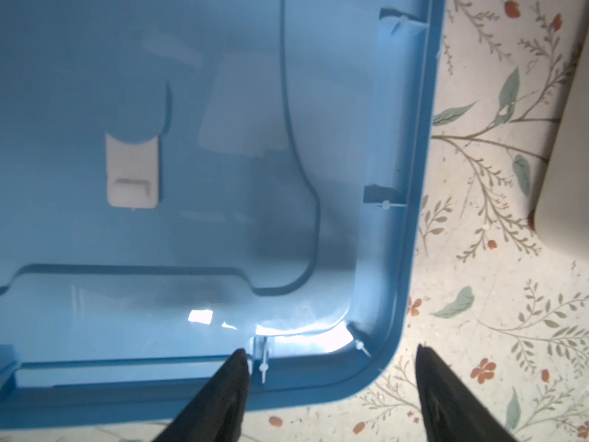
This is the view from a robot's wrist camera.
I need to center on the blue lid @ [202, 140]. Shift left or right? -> Left.
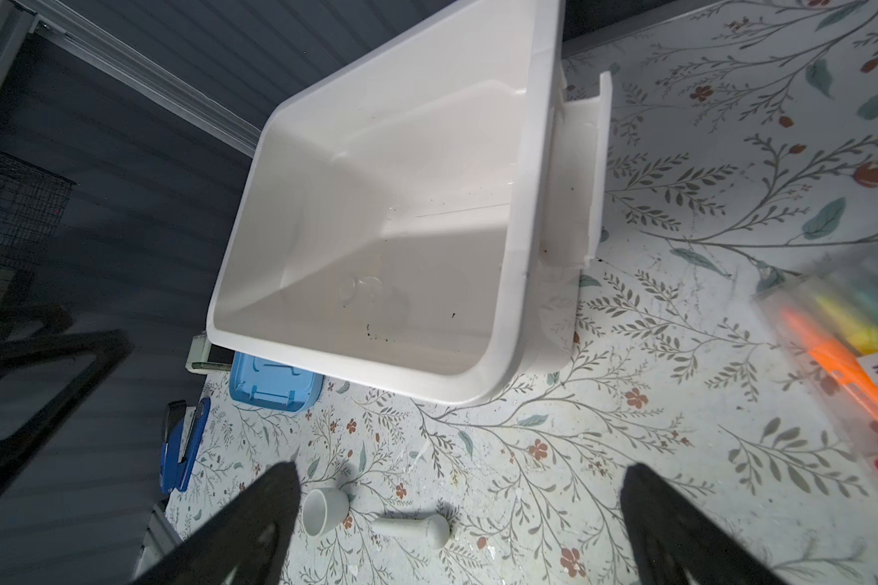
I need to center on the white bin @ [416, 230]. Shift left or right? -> Left.
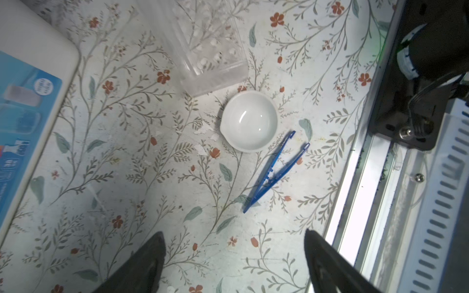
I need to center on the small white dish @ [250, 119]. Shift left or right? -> Right.
